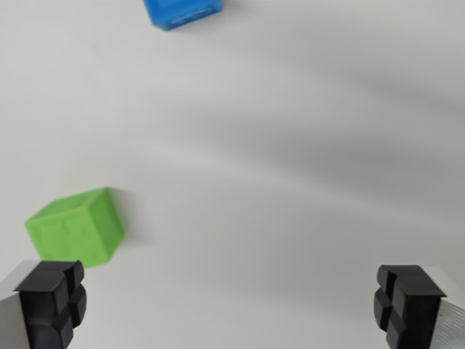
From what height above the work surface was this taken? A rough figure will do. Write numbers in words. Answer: thirty-four centimetres
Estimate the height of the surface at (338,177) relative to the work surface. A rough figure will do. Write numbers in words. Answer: zero centimetres
